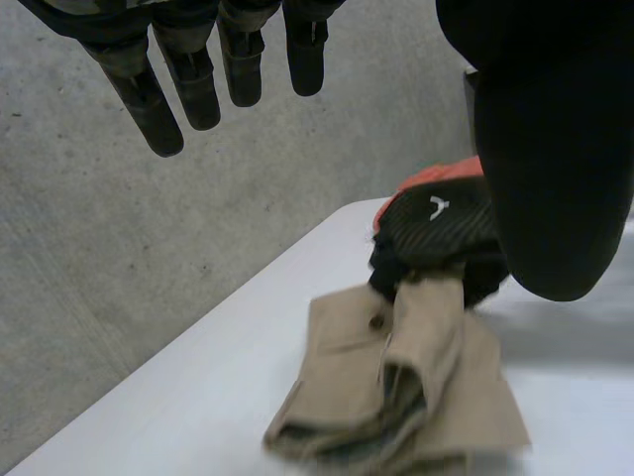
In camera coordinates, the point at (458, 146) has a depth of 155.2 cm.
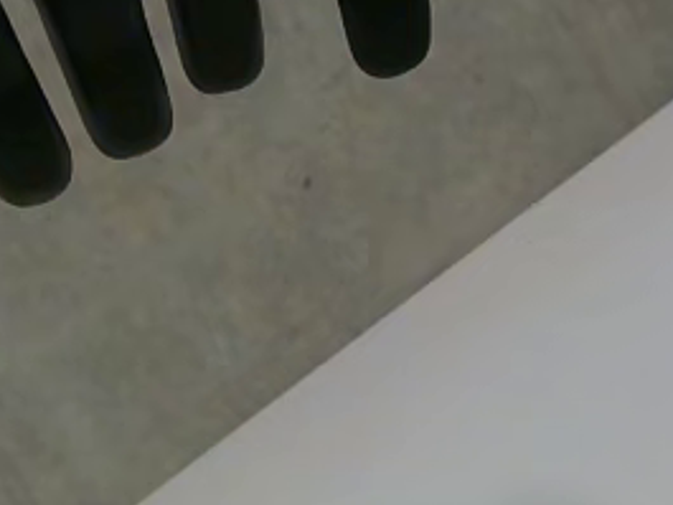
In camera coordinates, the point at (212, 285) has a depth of 65.3 cm.
